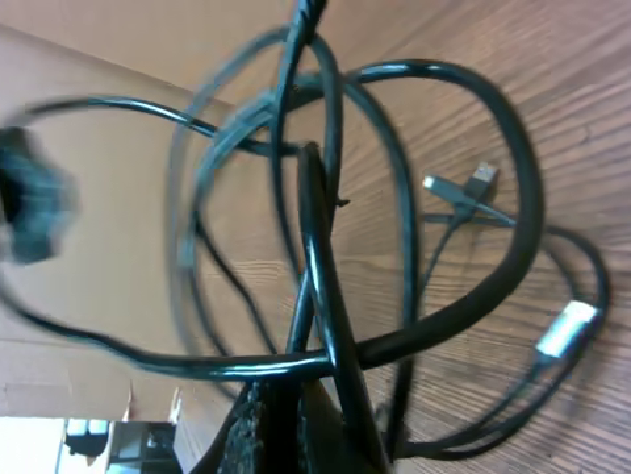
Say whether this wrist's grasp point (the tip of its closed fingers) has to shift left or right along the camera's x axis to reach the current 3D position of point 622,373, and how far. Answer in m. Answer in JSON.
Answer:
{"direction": "right", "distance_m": 0.147}

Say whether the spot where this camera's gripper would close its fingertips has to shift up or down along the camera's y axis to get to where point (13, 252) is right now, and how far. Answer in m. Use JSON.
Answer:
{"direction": "up", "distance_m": 0.027}

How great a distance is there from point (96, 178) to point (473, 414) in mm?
919

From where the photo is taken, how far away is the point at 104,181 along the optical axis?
93.9cm

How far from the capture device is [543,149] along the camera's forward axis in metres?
0.26

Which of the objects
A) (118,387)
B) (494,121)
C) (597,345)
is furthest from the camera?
(118,387)

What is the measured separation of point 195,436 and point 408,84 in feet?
2.46

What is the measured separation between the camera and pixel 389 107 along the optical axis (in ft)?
1.36

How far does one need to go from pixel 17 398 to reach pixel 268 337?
627 millimetres

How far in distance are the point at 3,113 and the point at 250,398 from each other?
1.06m

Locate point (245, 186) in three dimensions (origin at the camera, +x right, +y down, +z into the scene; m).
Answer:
(-0.134, -0.096, 0.802)

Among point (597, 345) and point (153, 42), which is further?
point (153, 42)

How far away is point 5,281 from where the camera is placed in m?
0.84

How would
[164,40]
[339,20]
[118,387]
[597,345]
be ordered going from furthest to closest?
[118,387] → [164,40] → [339,20] → [597,345]

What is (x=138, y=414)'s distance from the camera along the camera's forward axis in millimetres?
938

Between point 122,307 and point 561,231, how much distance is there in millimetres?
916

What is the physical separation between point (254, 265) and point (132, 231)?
43.2 cm

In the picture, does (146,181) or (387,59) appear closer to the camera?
(387,59)

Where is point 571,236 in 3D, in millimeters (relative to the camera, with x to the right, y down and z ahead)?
(138, 0, 236)

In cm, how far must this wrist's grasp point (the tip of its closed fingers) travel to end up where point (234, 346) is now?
63.2

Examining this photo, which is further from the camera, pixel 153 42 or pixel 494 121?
pixel 153 42

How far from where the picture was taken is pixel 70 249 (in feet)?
2.95

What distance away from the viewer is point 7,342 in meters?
0.83

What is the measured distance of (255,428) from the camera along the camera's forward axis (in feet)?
0.21

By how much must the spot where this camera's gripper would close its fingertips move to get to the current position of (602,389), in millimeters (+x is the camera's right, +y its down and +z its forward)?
(142, 38, 114)

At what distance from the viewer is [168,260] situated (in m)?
1.00

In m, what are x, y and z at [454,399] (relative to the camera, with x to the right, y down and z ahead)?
(0.091, 0.107, 0.286)
